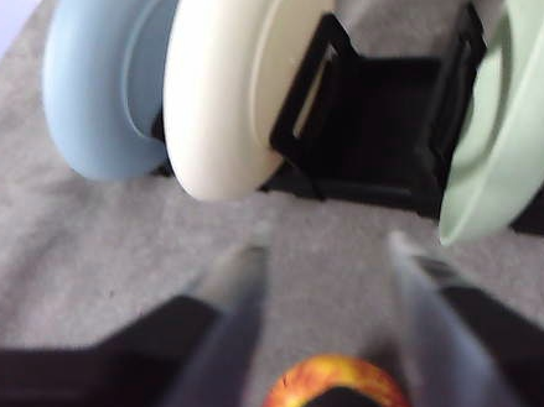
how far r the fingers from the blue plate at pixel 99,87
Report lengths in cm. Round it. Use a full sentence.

The distance separating the blue plate at pixel 99,87 from the fingertips is 28 cm.

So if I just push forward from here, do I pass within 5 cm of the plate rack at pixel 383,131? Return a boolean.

false

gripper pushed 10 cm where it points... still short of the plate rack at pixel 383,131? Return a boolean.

true

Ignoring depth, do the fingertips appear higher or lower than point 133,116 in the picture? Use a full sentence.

In the picture, the fingertips appear lower than point 133,116.

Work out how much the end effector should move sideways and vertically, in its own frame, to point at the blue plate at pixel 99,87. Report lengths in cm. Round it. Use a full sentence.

The alignment correction needed for the blue plate at pixel 99,87 in the end effector's frame is 15 cm left and 3 cm down.

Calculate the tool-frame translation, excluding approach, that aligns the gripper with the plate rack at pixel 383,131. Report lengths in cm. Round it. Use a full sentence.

To line the gripper up with the plate rack at pixel 383,131 in its own frame, it should move 4 cm right and 7 cm down.

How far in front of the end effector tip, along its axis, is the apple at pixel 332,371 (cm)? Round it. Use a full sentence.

The axial distance from the jaws to the apple at pixel 332,371 is 9 cm.

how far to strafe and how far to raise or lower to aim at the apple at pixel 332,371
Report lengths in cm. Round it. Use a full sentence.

To line the gripper up with the apple at pixel 332,371, it should move 0 cm right and 13 cm down.

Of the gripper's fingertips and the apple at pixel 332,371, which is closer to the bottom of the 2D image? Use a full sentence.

The apple at pixel 332,371 is nearer the bottom of the 2D image than the gripper's fingertips.

